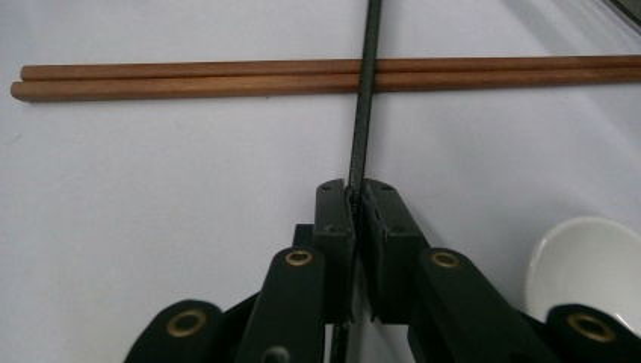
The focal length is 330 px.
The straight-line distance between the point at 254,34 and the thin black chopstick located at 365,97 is 5.9 centimeters.
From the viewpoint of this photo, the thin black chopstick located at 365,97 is 12.0 centimeters away.
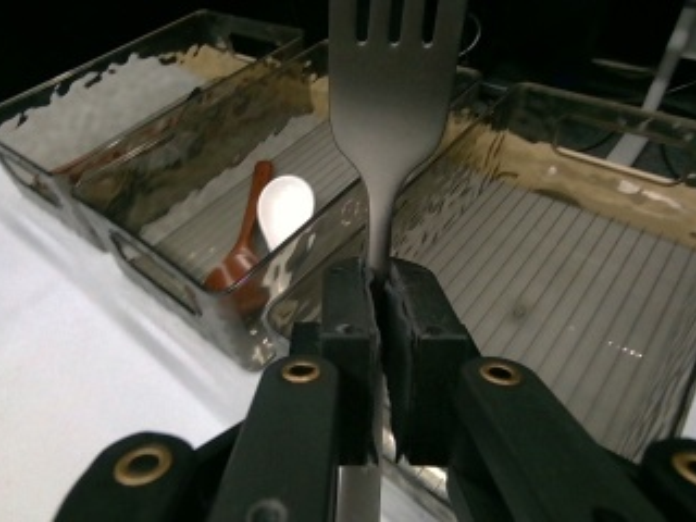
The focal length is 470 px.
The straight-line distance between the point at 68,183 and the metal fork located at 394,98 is 30.6 centimeters.
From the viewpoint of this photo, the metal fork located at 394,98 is 8.1 centimeters away.
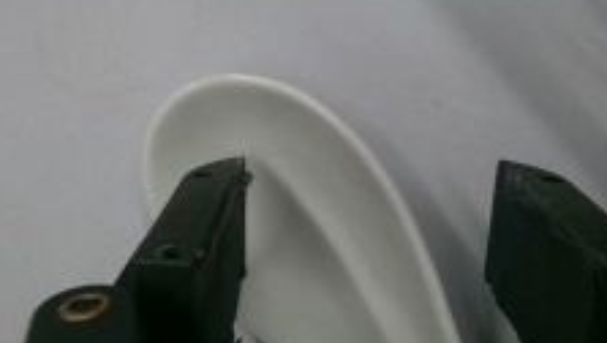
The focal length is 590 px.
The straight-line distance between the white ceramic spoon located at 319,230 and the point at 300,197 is 0.6 centimeters.
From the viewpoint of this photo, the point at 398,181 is 11.5 centimeters away.
